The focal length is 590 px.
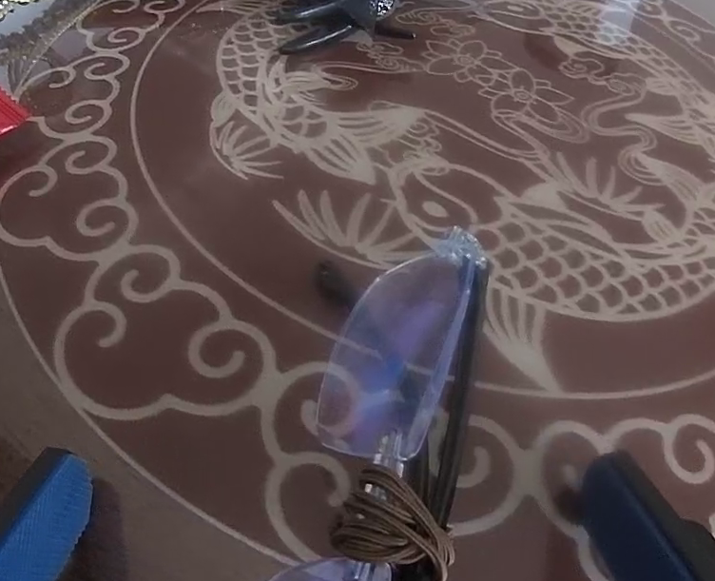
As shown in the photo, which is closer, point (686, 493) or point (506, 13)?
point (686, 493)

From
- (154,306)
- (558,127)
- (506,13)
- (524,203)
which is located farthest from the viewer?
(506,13)

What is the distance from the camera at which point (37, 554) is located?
8.0 centimetres

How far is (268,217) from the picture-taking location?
159mm

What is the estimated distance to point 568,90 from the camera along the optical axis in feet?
0.666

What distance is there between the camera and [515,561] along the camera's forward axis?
0.108 m

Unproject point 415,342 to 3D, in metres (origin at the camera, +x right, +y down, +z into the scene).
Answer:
(0.012, 0.011, 0.124)

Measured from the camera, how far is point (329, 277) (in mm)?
148

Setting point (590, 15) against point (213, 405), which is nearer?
point (213, 405)

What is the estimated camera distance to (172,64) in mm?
205

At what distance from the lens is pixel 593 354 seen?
0.450 ft

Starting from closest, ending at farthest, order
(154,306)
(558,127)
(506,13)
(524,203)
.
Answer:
(154,306) → (524,203) → (558,127) → (506,13)

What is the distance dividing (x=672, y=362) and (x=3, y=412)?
0.553ft

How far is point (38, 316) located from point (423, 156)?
12.1 cm

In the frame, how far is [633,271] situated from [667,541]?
9.3 centimetres

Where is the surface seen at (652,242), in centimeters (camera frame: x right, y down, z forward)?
(8.9, -1.4, 16.0)

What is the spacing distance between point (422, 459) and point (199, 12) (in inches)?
8.30

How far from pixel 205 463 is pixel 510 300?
0.274 ft

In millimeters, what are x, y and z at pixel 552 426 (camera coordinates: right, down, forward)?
(45, 31, 126)

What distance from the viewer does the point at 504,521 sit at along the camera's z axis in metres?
0.113

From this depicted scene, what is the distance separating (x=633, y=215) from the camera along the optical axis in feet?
0.545

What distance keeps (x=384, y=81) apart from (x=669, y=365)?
0.134 m

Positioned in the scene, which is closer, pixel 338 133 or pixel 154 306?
pixel 154 306
